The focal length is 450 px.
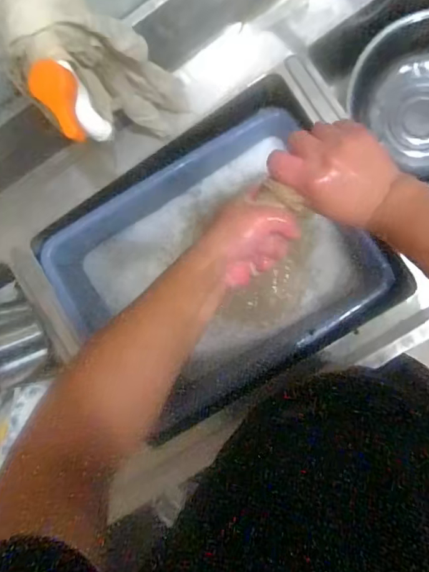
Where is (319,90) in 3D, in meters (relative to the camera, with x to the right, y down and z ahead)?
(0.162, -0.302, 0.686)

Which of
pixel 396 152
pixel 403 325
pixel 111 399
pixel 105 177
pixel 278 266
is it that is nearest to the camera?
pixel 111 399

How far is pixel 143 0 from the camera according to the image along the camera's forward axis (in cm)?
56.4

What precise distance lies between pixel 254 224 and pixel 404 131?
611 millimetres

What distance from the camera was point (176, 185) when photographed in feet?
2.69

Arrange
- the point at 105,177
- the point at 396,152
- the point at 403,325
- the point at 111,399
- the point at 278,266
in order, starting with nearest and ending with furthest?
the point at 111,399 → the point at 403,325 → the point at 105,177 → the point at 278,266 → the point at 396,152

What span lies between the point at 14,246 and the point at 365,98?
714 mm

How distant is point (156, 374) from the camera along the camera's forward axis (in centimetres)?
43.4

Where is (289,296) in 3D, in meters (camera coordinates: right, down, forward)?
(0.139, 0.019, 0.840)

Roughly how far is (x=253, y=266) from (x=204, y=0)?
398 millimetres

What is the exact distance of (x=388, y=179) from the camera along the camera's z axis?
1.382ft

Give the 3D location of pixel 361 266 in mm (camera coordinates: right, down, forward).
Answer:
(261, -35, 799)

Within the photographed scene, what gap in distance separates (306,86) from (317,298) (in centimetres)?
36.4

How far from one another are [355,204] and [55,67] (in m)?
0.29

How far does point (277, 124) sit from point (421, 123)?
1.102 ft

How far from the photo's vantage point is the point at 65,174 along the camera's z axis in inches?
29.28

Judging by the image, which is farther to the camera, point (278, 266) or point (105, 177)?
point (278, 266)

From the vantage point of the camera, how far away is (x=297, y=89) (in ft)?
2.25

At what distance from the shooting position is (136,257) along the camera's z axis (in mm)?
872

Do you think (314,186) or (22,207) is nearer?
(314,186)

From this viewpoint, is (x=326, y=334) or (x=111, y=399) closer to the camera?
(x=111, y=399)

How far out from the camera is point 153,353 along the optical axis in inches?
17.17

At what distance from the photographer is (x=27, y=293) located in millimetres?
782
